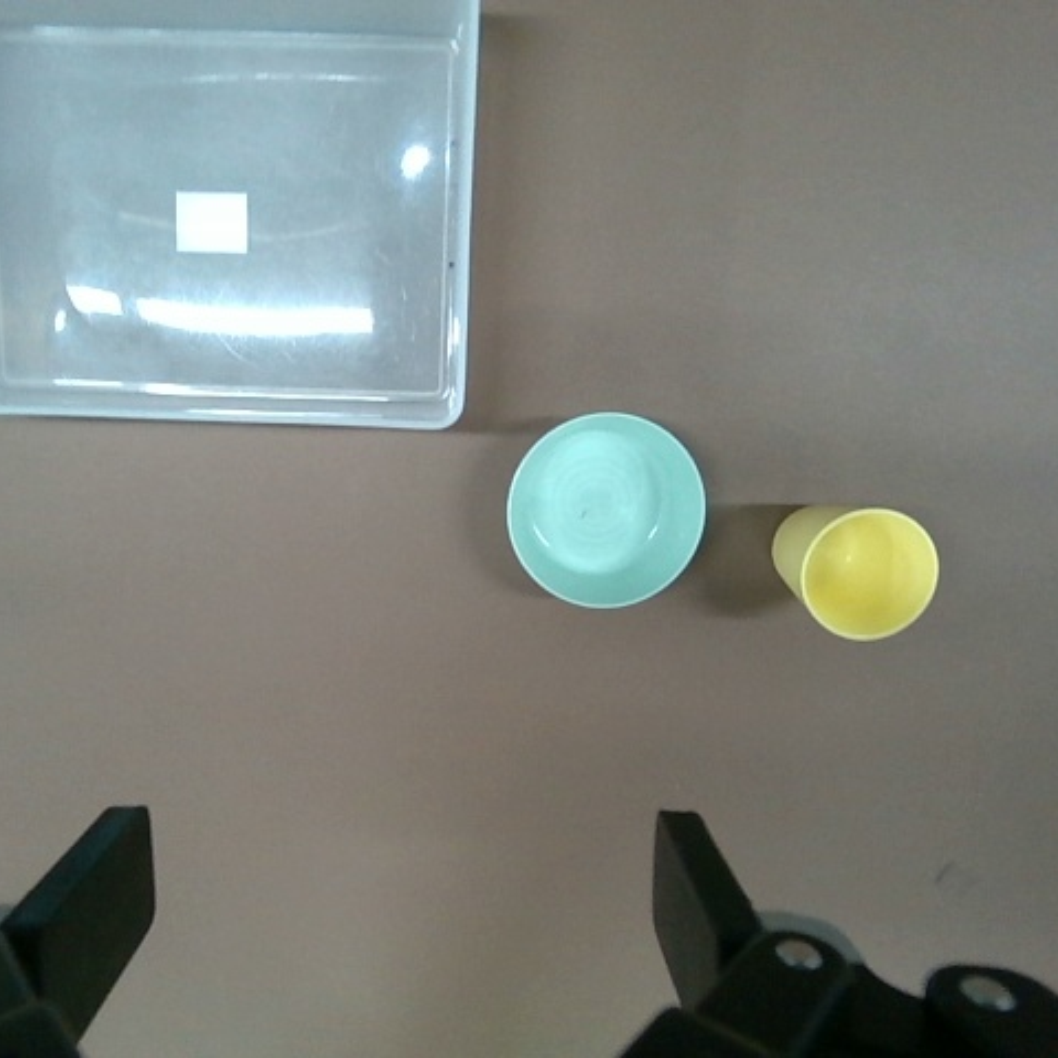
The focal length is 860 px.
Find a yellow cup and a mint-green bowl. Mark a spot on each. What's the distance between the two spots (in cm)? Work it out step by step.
Yellow cup: at (867, 569), depth: about 53.0 cm
Mint-green bowl: at (605, 510), depth: about 56.1 cm
Gap across the image: about 16.3 cm
Depth gap = 56.1 - 53.0 = 3.1 cm
Total distance = sqrt(gap across the image^2 + depth gap^2) = sqrt(16.3^2 + 3.1^2) = 16.6 cm
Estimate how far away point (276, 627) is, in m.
0.581
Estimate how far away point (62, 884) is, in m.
0.121
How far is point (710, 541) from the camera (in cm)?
56.6
